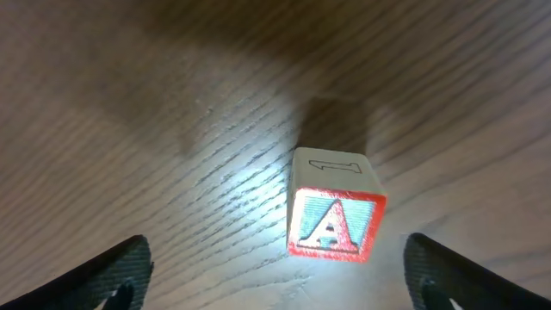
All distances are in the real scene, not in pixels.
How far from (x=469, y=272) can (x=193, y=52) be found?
0.11 m

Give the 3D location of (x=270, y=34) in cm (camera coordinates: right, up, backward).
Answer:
(-0.1, 4.1, -9.5)

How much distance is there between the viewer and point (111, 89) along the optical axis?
4.18 inches

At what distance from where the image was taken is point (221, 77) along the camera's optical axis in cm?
10.2

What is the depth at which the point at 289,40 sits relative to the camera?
3.77 inches

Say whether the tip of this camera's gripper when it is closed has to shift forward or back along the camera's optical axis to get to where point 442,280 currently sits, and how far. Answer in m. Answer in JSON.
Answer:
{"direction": "back", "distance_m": 0.025}

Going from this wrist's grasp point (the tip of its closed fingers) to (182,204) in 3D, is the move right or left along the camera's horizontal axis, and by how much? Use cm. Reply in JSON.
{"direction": "left", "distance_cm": 4.1}

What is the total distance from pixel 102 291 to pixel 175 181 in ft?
0.18

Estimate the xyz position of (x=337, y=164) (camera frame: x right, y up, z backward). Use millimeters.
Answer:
(23, -4, -102)

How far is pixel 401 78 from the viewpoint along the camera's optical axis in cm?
10.0

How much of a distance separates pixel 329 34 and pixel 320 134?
3.7 cm

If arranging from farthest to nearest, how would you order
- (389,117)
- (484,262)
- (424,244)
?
(484,262), (389,117), (424,244)

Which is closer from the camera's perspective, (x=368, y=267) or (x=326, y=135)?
(x=326, y=135)

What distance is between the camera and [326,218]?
0.09 meters

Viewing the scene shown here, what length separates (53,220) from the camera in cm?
13.6

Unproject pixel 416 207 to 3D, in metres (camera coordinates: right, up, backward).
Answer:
(0.063, -0.024, -0.123)

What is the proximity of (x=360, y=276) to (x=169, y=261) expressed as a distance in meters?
0.10

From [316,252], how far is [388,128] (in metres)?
0.05

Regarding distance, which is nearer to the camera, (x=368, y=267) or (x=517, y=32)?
(x=517, y=32)

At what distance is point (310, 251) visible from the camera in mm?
97

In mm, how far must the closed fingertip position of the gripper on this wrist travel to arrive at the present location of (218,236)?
49

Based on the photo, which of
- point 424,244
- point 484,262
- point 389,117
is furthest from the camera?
point 484,262

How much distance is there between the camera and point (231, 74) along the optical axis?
0.334 feet

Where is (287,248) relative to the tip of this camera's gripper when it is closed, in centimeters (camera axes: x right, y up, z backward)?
(0.5, 0.2, -0.3)

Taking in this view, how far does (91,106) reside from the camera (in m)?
0.11

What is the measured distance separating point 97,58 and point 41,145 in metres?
0.05

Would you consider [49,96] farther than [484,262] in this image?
No
